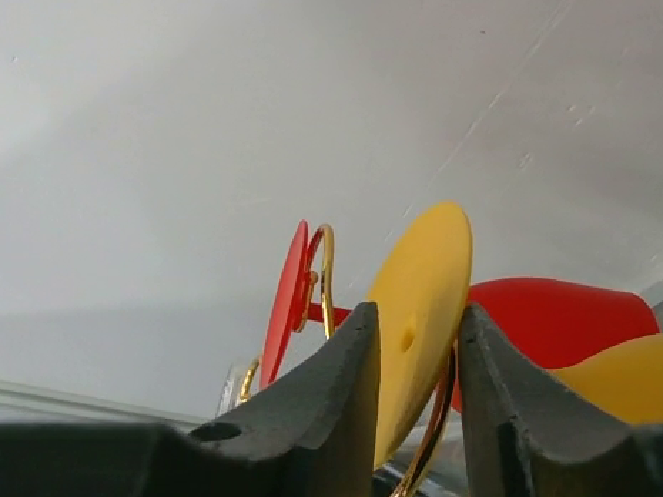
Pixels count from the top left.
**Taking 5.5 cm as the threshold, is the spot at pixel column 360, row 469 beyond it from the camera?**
yep

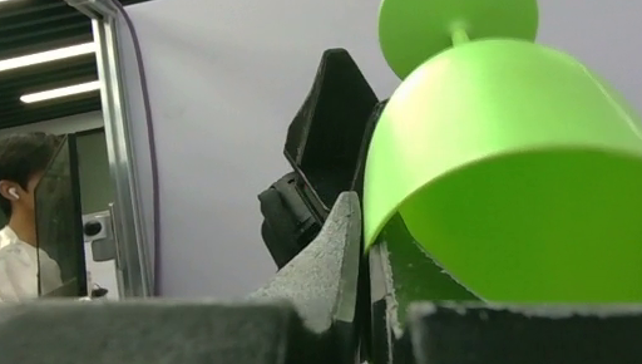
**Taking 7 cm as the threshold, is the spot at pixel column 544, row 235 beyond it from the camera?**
yep

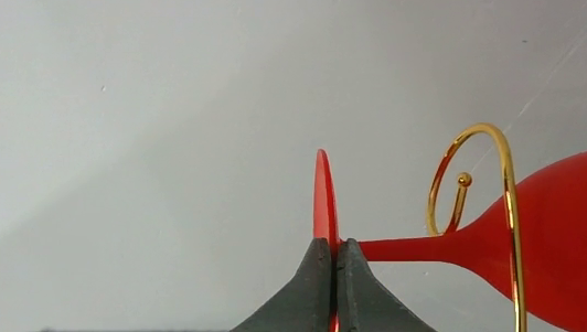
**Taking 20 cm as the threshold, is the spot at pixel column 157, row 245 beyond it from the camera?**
yep

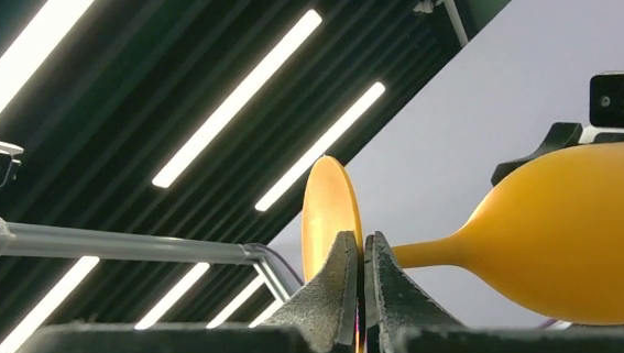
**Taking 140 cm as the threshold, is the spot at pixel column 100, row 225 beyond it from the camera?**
yep

